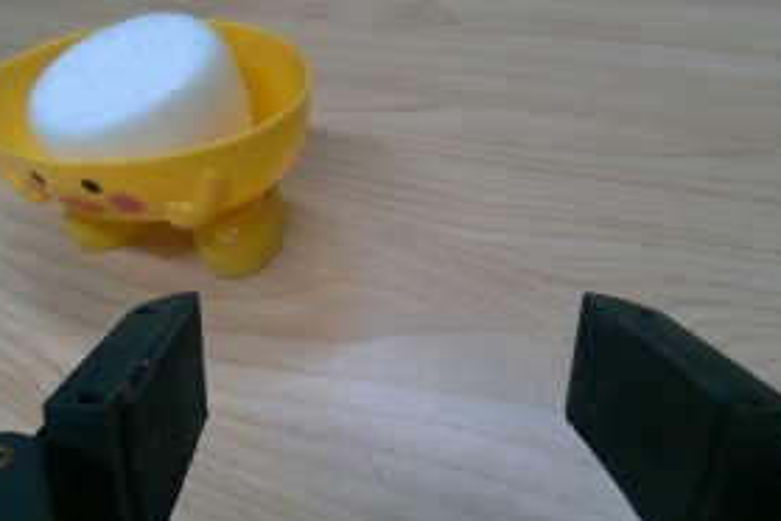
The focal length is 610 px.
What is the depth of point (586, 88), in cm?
23.2
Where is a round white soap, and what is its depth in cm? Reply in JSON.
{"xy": [138, 96], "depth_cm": 16.8}
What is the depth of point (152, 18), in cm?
19.5
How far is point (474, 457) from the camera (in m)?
0.152
